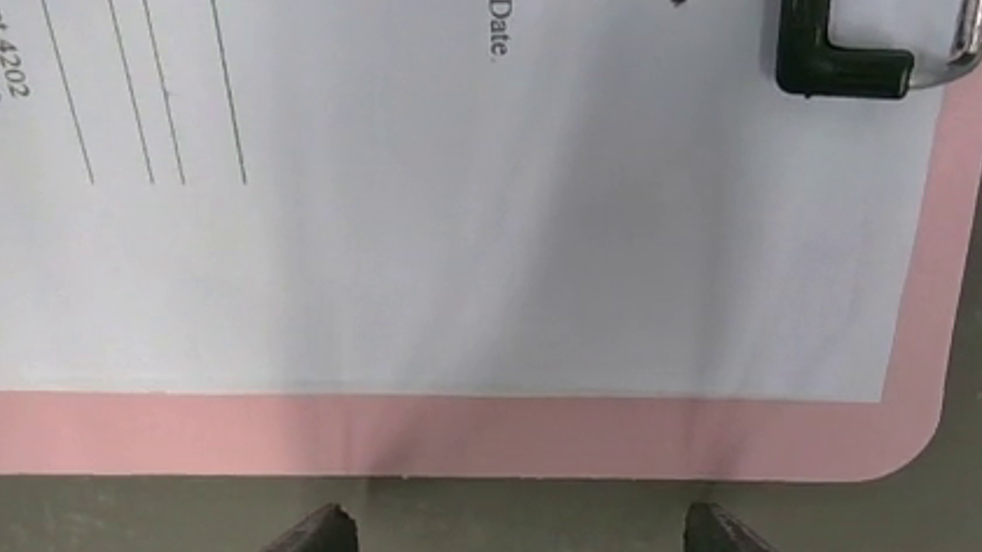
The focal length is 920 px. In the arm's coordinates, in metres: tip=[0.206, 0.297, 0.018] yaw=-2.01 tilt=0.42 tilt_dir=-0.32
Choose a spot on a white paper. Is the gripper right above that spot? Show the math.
White paper: at (597, 209)
Going straight down, the gripper lands at: (521, 504)
Gap right in the image ≈ 0.011 m
Gap up in the image ≈ 0.052 m
Image right, in the arm's axes = (cos(yaw), sin(yaw)) = (cos(-2.01), sin(-2.01)) = (-0.425, -0.905)
Image up, in the arm's axes = (-sin(yaw), cos(yaw)) = (0.905, -0.425)
Move = gap right * image right + gap up * image up = 0.011 * (-0.425, -0.905) + 0.052 * (0.905, -0.425) = (0.042, -0.032) m
Target = tip + move = (0.206, 0.297) + (0.042, -0.032) = (0.248, 0.265) m
Length of the move = sqrt(0.042^2 + (-0.032)^2) = 0.053 m
Lined up (within 0.02 m)? 0.053 >= 0.02, so no
